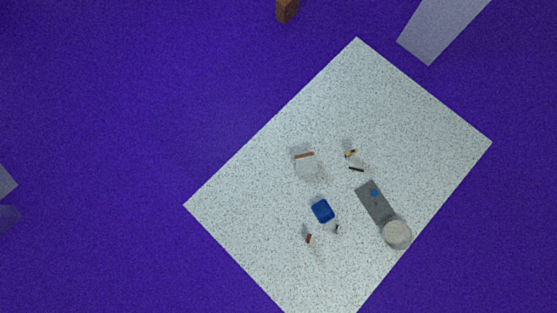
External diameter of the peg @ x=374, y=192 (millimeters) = 28
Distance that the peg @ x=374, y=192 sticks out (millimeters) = 9
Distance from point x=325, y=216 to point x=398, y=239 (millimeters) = 281
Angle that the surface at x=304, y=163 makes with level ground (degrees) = 53
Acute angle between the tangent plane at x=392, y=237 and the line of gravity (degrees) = 89
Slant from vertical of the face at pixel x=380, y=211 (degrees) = 90
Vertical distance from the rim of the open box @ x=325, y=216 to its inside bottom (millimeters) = 24
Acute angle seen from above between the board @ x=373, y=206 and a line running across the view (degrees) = 60
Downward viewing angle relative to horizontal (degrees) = 76
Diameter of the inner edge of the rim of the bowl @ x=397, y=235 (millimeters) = 102
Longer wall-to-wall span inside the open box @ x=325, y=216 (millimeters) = 75
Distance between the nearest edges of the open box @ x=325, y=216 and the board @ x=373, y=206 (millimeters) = 117
